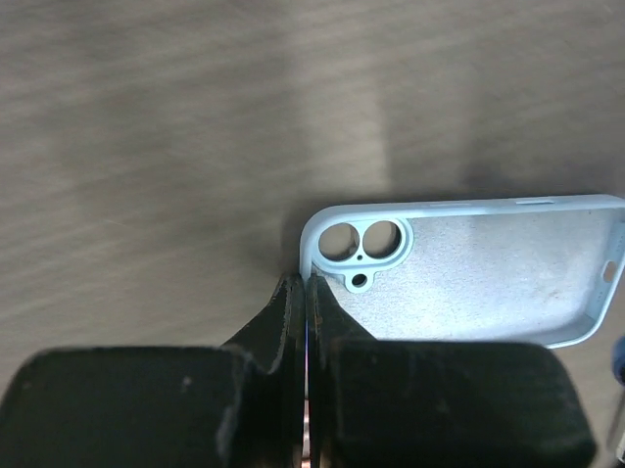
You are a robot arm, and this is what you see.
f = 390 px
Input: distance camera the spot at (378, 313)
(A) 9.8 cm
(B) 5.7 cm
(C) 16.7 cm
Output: C
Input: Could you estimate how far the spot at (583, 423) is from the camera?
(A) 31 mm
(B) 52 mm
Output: A
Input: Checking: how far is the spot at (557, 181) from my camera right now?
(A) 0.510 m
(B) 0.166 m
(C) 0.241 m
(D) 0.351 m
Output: B
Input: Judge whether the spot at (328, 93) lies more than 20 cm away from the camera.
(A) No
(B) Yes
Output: A
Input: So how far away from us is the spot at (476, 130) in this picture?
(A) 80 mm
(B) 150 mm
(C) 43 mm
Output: B
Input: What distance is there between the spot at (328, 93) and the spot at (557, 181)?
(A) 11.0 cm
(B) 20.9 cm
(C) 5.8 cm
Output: A
